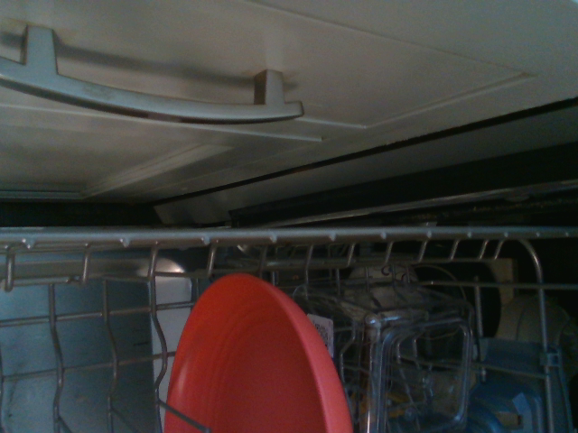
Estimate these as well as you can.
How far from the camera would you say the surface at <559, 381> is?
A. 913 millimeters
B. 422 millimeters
B.
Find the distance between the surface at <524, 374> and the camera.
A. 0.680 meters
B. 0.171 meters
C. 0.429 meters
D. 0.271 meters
C.
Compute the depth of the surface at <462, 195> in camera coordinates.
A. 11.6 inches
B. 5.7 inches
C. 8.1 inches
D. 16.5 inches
D.
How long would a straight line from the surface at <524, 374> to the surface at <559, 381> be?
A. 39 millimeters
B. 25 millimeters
B.
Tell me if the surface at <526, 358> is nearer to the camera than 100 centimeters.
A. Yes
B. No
A.
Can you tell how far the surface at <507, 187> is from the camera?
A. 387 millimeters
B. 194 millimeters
A.
